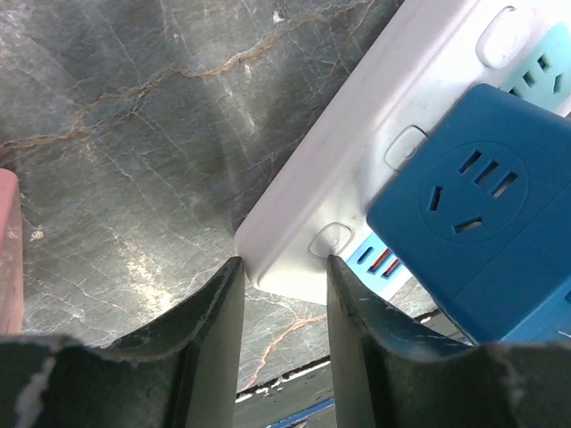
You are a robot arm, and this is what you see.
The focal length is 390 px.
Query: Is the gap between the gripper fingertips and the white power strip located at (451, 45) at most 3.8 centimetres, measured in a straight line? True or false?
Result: false
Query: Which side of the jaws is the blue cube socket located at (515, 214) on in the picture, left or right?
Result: right
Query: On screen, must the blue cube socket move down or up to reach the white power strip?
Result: up
